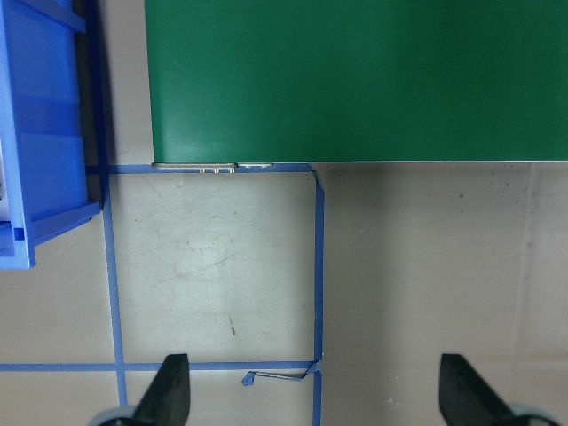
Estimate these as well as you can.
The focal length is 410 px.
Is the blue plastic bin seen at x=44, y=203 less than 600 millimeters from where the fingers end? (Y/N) Y
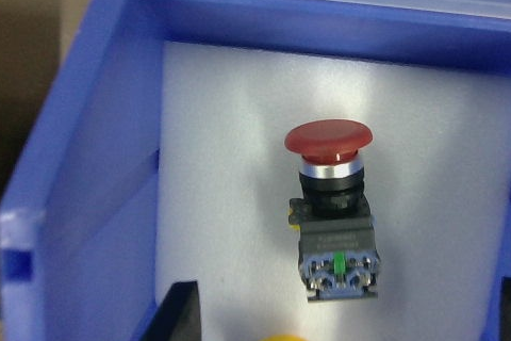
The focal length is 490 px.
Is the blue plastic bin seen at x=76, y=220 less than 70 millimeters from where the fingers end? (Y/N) N
